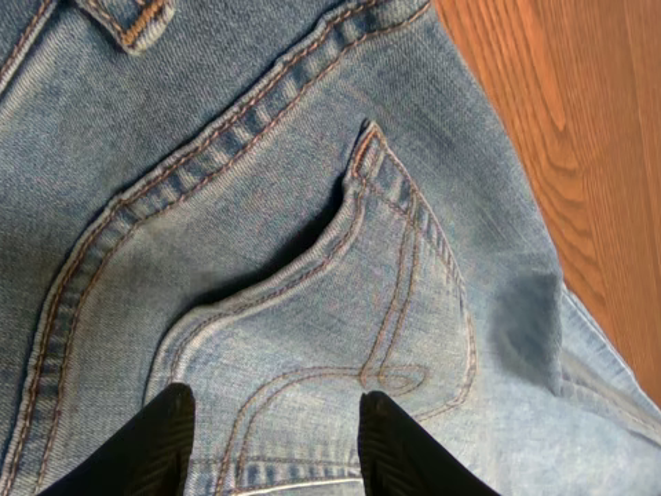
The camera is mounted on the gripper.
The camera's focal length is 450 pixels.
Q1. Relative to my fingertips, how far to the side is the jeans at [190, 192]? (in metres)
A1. left: 0.033 m

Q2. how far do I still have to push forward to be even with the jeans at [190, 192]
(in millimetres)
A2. 91 mm

